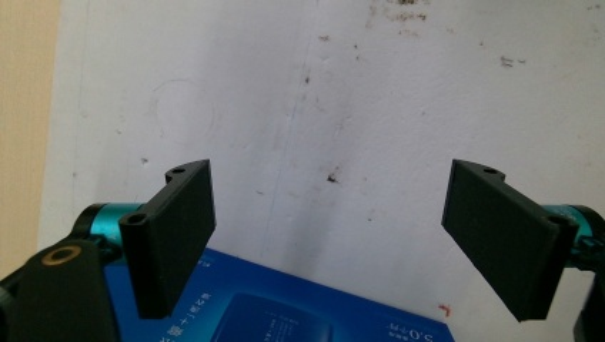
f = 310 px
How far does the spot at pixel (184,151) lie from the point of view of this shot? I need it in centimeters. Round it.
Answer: 25
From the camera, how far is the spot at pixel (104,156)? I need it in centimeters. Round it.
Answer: 26
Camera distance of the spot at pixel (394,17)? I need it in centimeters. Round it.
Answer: 22
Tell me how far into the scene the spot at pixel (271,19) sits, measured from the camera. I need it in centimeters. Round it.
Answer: 23
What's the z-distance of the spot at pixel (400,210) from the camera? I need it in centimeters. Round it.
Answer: 23
